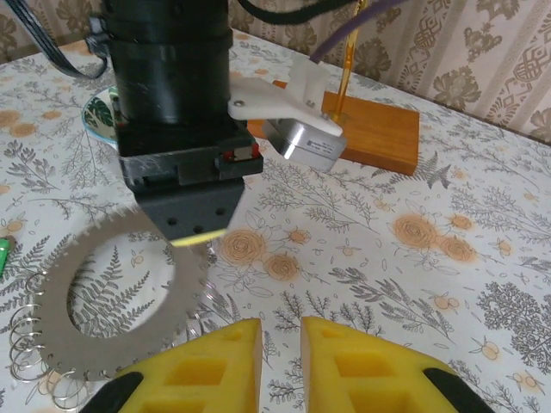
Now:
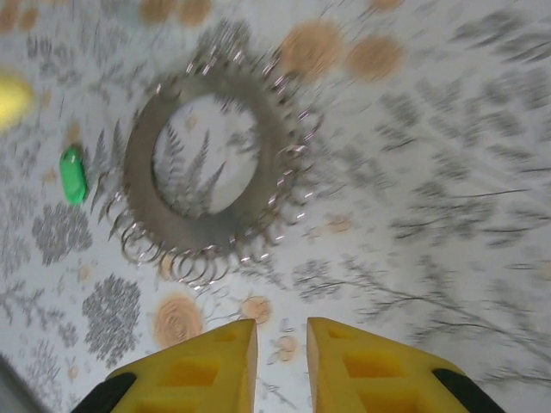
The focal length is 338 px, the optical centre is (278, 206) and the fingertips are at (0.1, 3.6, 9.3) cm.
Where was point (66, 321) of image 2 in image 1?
out of view
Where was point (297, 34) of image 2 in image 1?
[238, 234]
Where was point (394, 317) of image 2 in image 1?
out of view
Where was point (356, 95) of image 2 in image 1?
[267, 285]
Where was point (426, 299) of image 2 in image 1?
out of view
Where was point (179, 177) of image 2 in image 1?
[105, 299]
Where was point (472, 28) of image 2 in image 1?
[339, 272]
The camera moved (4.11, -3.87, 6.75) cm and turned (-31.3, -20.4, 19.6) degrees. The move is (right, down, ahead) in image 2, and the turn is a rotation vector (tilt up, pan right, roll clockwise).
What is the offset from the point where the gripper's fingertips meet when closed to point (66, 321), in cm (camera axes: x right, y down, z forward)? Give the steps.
Same point in image 1: out of view, so can't triangulate
Estimated depth ≈ 25.6 cm
Right of the camera ≈ -16.3 cm
Down from the camera ≈ 8.9 cm
Offset = (right, down, depth) − fingertips = (-16.3, 8.9, 25.6) − (0.1, 3.6, 9.3) = (-16.4, 5.3, 16.3) cm
Between the fingers? no
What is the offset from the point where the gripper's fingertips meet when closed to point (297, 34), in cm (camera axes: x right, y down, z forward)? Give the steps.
Same point in image 1: (238, 234)
Lens distortion: small
With the camera's turn undone = (238, 234) rotated by (31.3, 20.4, -19.6) degrees = (341, 28)
Disparity in x = 341 − 297 = 44 px
Pixels from centre = 341 − 278 = 63 px
Depth = (focal length × move right − pixels from centre × move ahead) ÷ disparity = (338 × 4.11 − 63 × 6.75) ÷ 44 = (1389.18 − 425.25) ÷ 44 = 963.93 ÷ 44 = 21.9 cm
Right of the camera = (x − centre x) × depth ÷ focal length = (297 − 278) × 21.9 ÷ 338 = 1.2 cm
Down from the camera = (y − centre y) × depth ÷ focal length = (34 − 206) × 21.9 ÷ 338 = -11.1 cm
Offset = (right, down, depth) − fingertips = (1.2, -11.1, 21.9) − (0.1, 3.6, 9.3) = (1.1, -14.7, 12.6) cm
Between the fingers? no
